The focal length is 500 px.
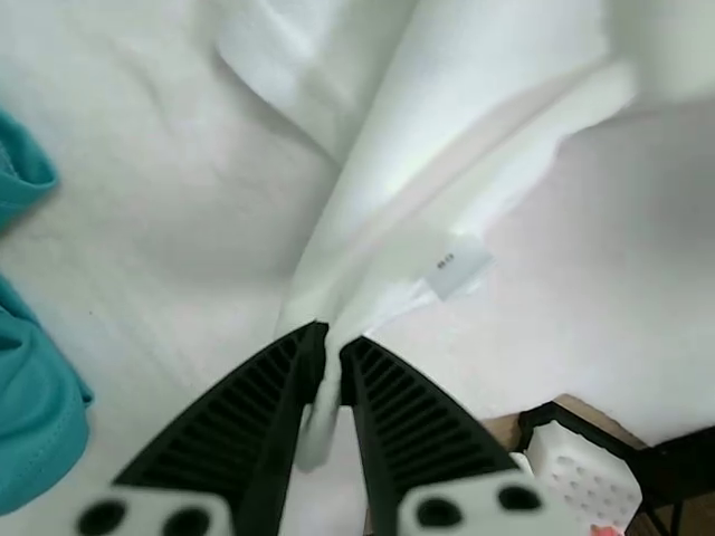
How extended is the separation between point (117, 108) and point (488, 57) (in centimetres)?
11.0

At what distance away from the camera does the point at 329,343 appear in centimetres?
13.4

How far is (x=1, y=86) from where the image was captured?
14.8 centimetres

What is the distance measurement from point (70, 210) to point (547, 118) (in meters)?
0.154

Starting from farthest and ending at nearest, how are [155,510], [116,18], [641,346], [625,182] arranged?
[641,346] > [625,182] > [116,18] > [155,510]

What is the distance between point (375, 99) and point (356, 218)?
0.035 meters

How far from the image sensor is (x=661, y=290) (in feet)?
0.625

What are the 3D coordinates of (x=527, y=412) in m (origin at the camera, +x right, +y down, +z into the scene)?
(0.074, 0.063, 0.220)

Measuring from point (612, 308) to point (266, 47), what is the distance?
155mm

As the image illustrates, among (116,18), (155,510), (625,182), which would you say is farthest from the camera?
(625,182)

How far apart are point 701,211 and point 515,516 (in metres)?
0.152

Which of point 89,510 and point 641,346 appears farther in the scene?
point 641,346

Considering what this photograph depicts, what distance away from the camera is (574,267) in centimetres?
18.4

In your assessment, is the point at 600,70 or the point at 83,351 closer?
the point at 600,70

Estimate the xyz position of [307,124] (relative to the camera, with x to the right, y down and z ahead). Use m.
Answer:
(-0.015, -0.044, 0.157)

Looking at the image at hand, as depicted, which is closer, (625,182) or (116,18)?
(116,18)

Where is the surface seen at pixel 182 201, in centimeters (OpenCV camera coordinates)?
(-5.8, -2.2, 16.7)

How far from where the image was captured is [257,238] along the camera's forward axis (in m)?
0.174

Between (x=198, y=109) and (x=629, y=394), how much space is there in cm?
20.2

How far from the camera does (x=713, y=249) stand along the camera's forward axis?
18.3 centimetres

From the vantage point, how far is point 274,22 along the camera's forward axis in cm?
14.3

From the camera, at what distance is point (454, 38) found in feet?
0.456

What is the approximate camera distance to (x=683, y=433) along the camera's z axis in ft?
0.747
